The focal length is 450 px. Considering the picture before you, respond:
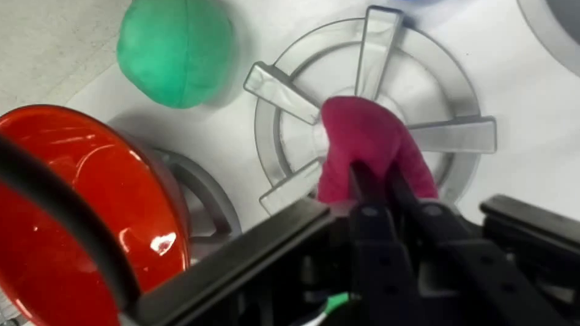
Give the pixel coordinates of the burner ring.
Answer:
(454, 136)

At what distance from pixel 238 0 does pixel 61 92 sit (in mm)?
810

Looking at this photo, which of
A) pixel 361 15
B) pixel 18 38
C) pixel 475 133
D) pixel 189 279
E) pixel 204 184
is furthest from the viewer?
pixel 18 38

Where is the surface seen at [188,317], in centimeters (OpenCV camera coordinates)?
(-1.9, 2.8, 8.4)

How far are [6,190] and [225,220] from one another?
0.479 ft

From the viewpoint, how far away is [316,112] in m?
0.24

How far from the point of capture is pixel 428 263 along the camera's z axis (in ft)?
0.38

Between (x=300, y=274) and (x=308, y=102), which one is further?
(x=308, y=102)

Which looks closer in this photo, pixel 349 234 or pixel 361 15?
pixel 349 234

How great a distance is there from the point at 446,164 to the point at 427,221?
130mm

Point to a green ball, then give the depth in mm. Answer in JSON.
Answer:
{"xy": [178, 45], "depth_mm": 233}

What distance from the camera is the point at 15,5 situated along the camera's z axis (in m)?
0.93

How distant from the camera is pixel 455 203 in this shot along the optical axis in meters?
0.25

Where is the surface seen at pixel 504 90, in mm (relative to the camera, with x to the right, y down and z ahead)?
(109, -37, 225)

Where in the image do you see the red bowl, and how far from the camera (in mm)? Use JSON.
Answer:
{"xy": [32, 251], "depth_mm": 316}

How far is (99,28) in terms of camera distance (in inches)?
34.26

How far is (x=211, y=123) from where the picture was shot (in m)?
0.30

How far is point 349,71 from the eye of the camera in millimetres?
250

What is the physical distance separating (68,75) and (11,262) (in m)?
0.72

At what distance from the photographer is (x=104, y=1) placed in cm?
85.1

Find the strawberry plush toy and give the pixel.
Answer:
[365, 134]
